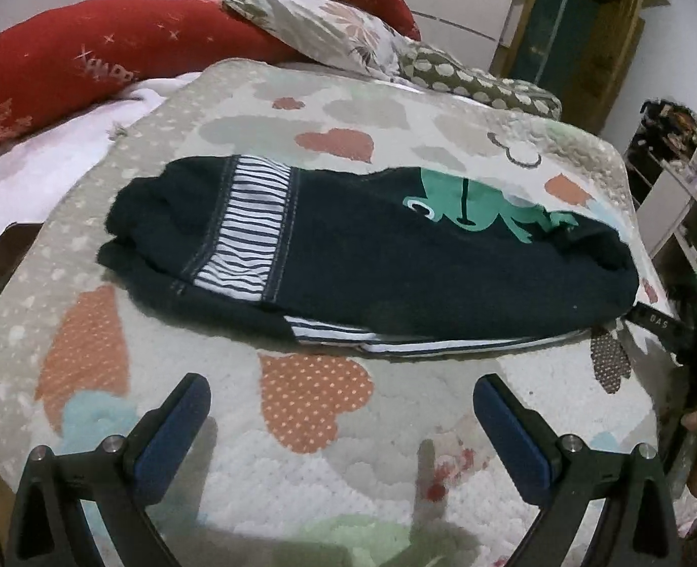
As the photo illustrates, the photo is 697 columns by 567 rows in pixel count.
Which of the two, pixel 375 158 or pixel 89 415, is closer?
pixel 89 415

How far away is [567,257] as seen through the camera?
24.7 cm

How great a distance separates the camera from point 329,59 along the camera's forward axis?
0.552 m

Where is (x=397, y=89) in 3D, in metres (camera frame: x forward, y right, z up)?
(0.522, 0.097, 0.380)

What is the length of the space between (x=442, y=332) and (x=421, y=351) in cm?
1.7

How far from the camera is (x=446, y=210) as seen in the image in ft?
0.829

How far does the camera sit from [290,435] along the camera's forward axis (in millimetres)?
137

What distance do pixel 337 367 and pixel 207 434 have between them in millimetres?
78

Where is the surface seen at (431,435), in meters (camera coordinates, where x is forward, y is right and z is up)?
(0.147, 0.044, -0.080)

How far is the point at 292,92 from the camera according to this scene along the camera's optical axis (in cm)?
41.6

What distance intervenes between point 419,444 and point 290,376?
0.076 m

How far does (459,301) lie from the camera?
18.8cm

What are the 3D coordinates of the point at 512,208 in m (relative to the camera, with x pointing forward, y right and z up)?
(0.263, 0.157, 0.071)

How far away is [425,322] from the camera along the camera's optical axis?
0.573 feet

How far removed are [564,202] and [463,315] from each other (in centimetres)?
31.9

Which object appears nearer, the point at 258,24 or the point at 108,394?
the point at 108,394

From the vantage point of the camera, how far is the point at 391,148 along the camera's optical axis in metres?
0.342

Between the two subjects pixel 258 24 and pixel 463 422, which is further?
pixel 258 24

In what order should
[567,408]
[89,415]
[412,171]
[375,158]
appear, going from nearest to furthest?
1. [89,415]
2. [567,408]
3. [412,171]
4. [375,158]

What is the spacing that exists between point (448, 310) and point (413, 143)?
0.270 m

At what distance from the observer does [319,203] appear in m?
0.210

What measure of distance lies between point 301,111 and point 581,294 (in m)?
0.393

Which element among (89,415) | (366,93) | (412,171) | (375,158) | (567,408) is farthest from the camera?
(366,93)
